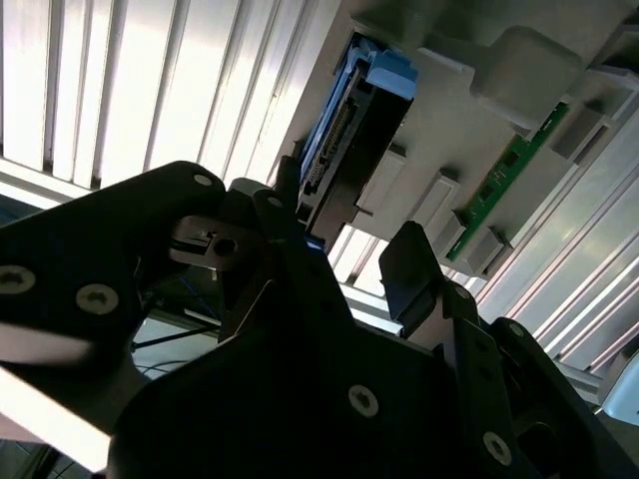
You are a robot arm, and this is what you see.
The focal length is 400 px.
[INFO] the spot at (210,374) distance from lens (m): 0.066
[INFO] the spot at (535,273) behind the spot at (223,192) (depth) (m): 0.248
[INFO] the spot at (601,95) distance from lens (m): 0.267
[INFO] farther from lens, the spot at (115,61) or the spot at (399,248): spot at (115,61)
